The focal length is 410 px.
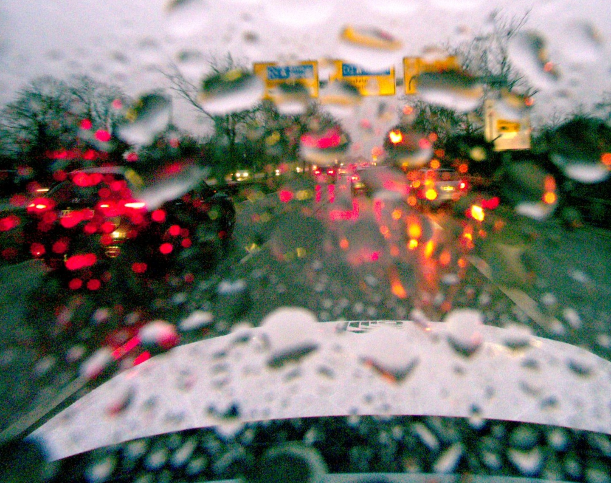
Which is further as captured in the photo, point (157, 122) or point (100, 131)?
point (100, 131)

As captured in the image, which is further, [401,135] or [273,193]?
[273,193]

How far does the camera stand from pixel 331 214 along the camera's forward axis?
21789 mm

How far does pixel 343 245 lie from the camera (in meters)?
21.8

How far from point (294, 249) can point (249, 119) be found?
7069mm

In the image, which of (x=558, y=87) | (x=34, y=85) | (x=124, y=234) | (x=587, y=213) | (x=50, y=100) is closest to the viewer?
(x=124, y=234)

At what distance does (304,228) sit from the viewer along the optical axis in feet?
72.0

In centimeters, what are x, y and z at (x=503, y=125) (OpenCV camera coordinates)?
(1031, -584, 1959)

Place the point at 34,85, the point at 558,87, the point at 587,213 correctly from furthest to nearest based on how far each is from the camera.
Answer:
the point at 34,85 > the point at 558,87 > the point at 587,213

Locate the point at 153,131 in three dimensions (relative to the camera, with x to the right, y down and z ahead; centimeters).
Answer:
(-726, -531, 2056)

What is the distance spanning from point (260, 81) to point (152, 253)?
16420 millimetres

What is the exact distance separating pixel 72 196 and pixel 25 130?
47.8m

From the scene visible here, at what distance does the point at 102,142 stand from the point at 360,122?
49.7 meters

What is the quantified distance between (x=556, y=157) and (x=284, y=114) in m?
14.3

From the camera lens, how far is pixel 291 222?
2228cm

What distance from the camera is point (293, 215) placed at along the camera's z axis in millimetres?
22069

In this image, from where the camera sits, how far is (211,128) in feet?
70.4

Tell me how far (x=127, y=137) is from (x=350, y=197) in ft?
154

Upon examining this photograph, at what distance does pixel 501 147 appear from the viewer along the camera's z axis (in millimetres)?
19813

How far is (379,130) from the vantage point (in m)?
20.7

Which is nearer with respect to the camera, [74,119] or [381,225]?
[381,225]

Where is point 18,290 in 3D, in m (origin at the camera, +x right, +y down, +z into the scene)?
(-3.31, 0.51, 5.56)

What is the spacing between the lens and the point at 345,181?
850 inches
